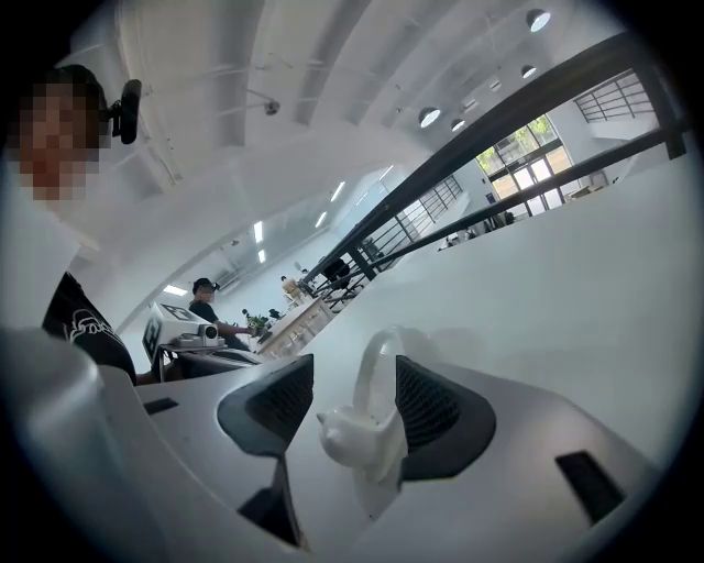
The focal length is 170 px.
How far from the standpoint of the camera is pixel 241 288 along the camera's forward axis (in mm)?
4972

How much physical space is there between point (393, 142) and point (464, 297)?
18.883 feet

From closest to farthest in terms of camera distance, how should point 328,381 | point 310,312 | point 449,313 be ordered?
1. point 449,313
2. point 328,381
3. point 310,312

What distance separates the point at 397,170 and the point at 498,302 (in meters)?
5.860

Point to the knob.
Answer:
(358, 430)

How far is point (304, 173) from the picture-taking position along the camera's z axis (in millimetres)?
2756

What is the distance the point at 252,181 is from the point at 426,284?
3.083m

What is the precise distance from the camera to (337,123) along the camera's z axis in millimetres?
3204

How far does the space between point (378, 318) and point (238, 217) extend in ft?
8.950

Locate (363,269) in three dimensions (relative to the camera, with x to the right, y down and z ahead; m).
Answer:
(0.074, -0.058, 1.097)

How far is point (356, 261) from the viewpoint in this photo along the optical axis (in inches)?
43.19

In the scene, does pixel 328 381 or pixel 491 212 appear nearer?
pixel 328 381

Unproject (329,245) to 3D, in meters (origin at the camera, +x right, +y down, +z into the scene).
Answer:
(-0.813, -1.163, 5.772)

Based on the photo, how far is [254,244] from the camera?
15.253ft

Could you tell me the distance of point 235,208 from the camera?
7.039ft

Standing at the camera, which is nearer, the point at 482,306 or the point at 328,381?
the point at 482,306

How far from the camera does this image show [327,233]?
18.642ft

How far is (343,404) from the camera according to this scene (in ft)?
0.744
